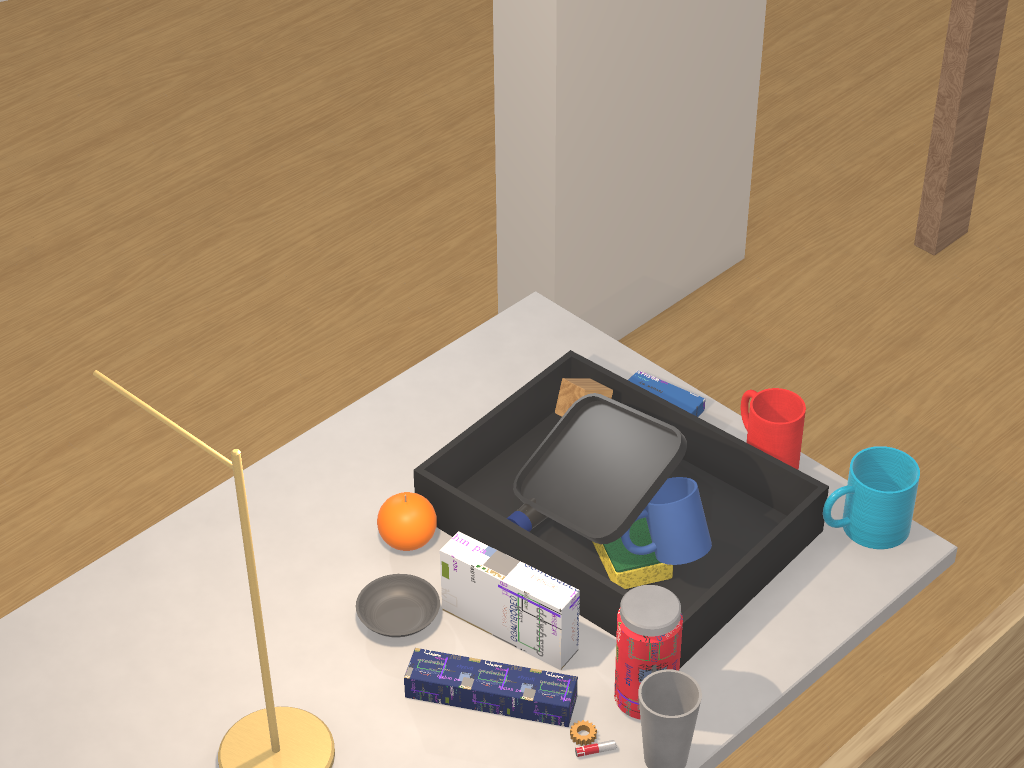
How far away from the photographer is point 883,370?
3.97 m

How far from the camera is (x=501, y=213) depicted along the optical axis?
3.80 meters

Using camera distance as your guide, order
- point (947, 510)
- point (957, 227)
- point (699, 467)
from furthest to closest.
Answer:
point (957, 227)
point (947, 510)
point (699, 467)

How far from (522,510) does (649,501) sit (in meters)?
0.18

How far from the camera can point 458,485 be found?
2420 millimetres

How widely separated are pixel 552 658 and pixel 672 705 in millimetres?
173

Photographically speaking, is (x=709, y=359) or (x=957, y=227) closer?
(x=709, y=359)

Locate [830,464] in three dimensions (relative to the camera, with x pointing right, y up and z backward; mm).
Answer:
(619, -156, -3755)

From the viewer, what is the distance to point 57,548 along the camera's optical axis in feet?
11.80

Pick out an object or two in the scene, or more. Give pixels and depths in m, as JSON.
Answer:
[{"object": "battery", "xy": [595, 748], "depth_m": 2.095}, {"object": "mug", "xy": [877, 498], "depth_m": 2.284}]

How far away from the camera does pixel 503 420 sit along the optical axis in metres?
2.44

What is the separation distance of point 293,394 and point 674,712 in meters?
1.98

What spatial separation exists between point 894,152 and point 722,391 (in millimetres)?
992

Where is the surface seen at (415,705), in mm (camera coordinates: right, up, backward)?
(-108, -359, -2155)

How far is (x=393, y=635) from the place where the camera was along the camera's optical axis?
220.5 centimetres

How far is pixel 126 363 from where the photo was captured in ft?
13.15

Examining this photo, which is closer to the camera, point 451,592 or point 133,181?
point 451,592

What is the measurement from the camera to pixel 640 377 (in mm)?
2552
